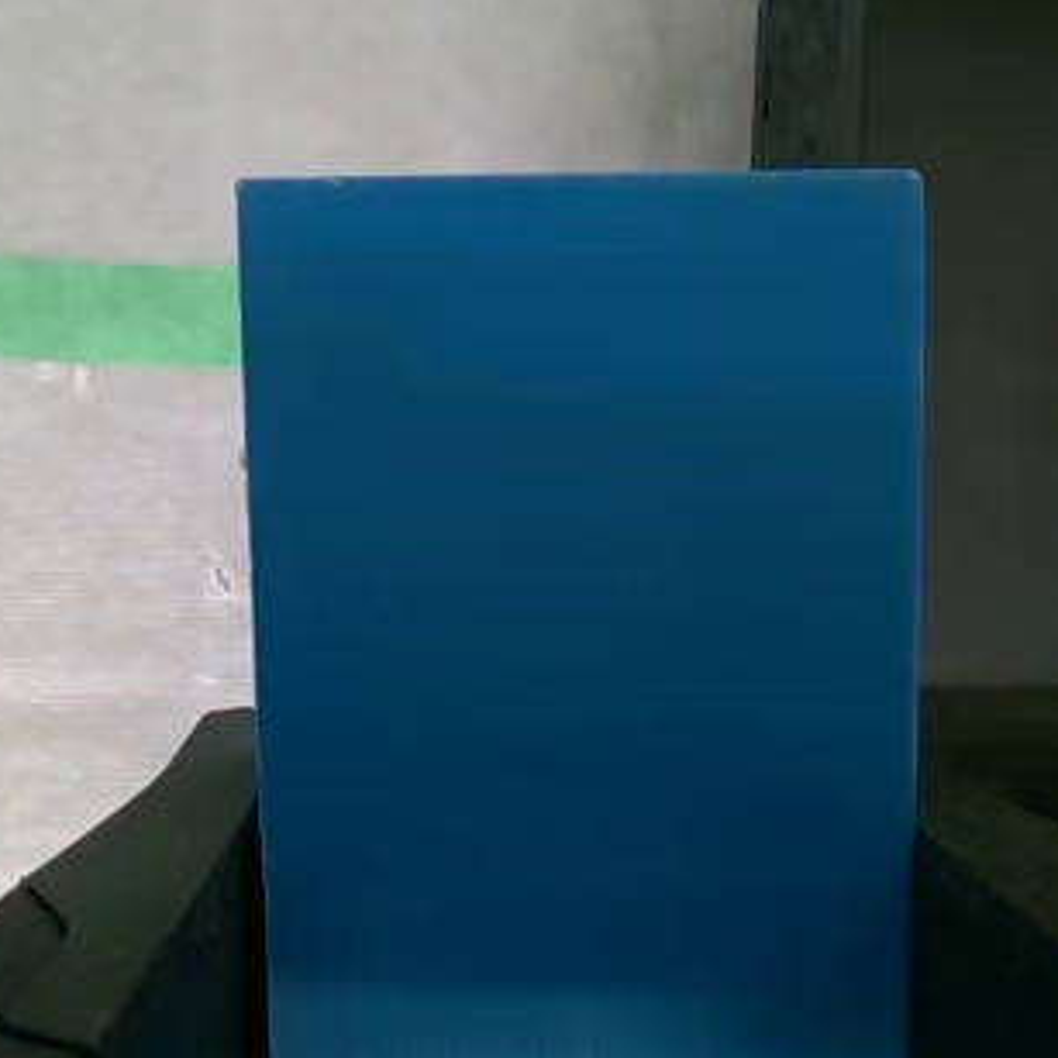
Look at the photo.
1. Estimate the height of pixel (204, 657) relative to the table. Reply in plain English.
Its height is 0.000 m.
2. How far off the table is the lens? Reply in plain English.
It's 0.258 m up.
